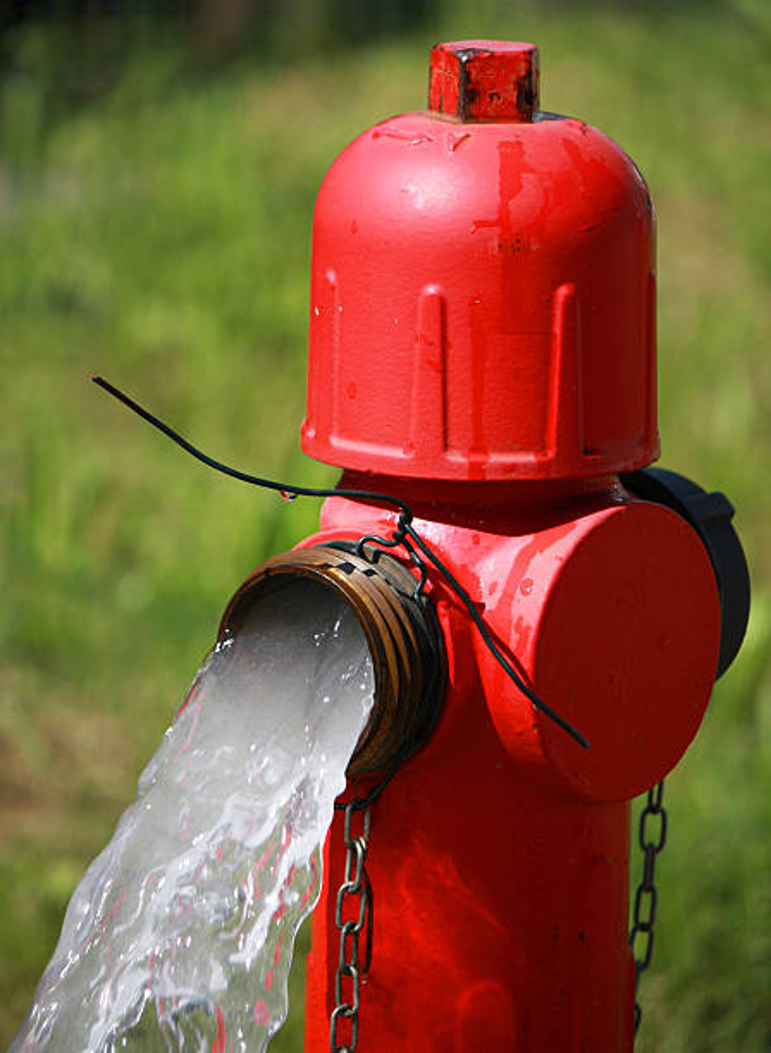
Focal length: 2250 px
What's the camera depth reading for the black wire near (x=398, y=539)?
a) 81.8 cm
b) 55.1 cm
a
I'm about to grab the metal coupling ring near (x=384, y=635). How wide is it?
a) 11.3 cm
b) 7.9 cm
b
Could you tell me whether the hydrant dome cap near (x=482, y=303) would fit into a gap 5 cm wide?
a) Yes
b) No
b
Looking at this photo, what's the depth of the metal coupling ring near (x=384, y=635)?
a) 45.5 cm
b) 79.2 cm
b
